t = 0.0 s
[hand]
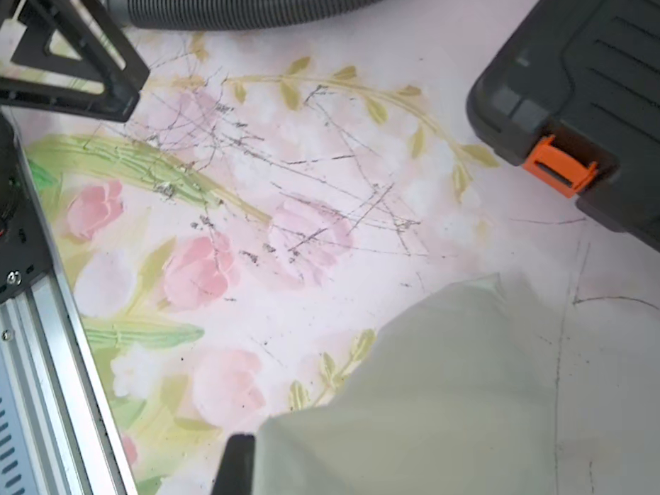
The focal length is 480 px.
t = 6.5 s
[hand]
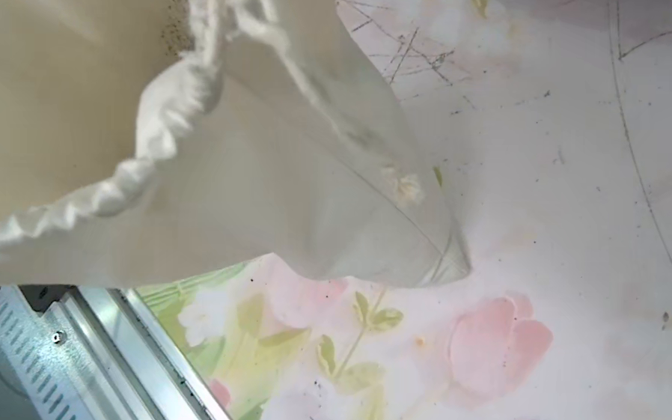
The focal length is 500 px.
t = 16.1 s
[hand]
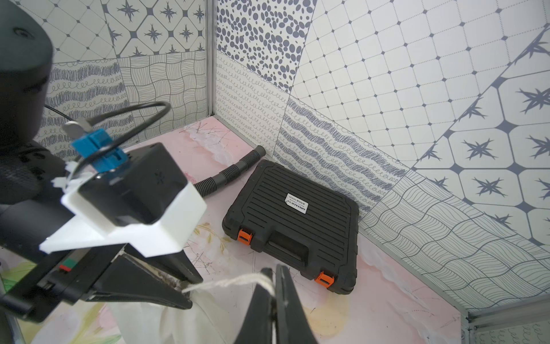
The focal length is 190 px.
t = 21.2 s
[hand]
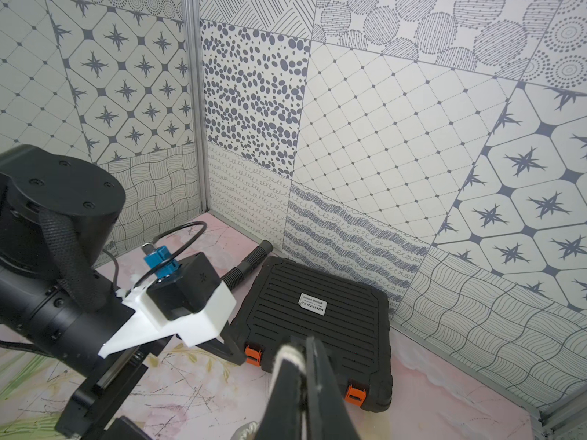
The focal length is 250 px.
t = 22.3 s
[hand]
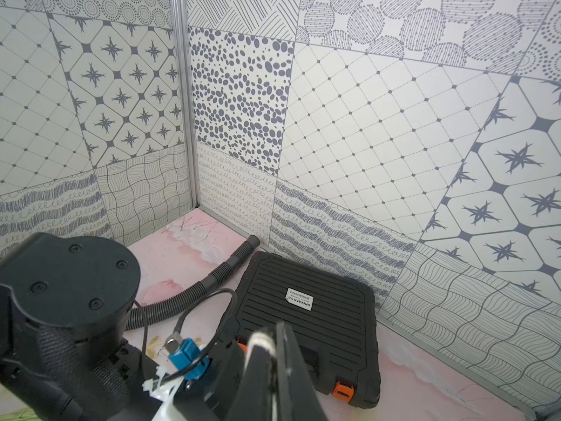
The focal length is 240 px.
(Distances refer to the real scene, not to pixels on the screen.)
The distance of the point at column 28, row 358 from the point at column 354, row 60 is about 61.0 centimeters.
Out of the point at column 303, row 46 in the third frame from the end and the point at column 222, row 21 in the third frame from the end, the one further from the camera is the point at column 222, row 21 in the third frame from the end.
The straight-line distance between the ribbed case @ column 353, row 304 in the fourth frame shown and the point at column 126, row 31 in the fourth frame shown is 85.6 centimeters.
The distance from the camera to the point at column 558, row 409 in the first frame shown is 36.4 centimeters.
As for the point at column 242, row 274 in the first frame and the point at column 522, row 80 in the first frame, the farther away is the point at column 242, row 274 in the first frame.
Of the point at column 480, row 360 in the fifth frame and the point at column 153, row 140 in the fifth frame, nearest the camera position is the point at column 480, row 360 in the fifth frame.
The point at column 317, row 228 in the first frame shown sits 40.4 centimeters from the camera.
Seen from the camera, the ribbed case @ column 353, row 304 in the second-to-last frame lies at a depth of 64.8 centimeters.
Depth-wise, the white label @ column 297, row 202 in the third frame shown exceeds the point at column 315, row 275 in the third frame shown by 10.6 centimeters.
